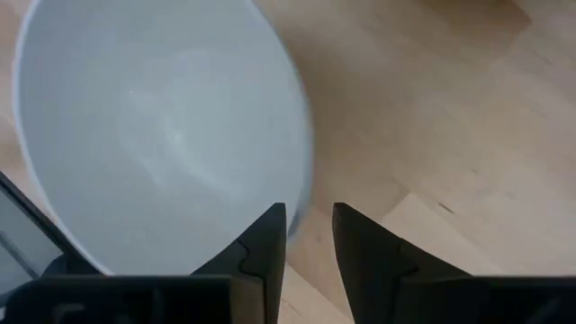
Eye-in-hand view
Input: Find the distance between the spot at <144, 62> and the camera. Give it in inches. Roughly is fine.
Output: 6
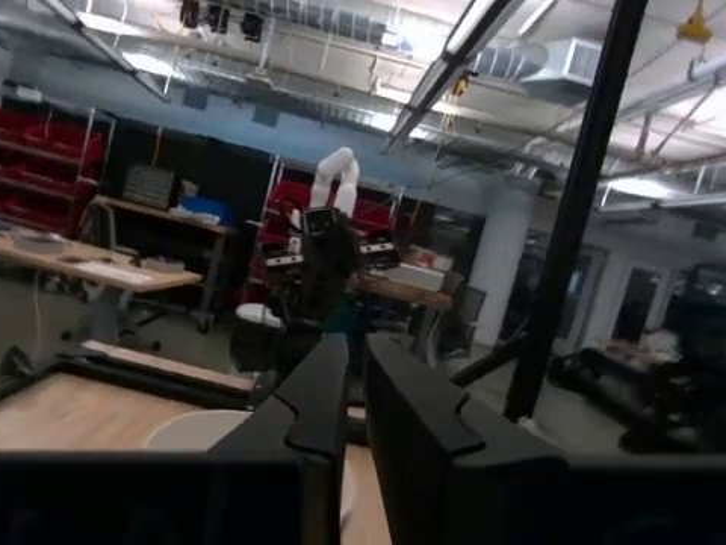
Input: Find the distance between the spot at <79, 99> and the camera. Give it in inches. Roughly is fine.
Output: 176
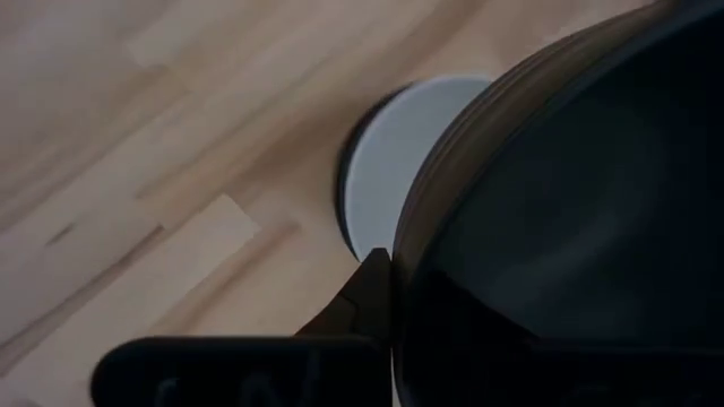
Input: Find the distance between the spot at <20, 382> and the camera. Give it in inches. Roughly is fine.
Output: 10
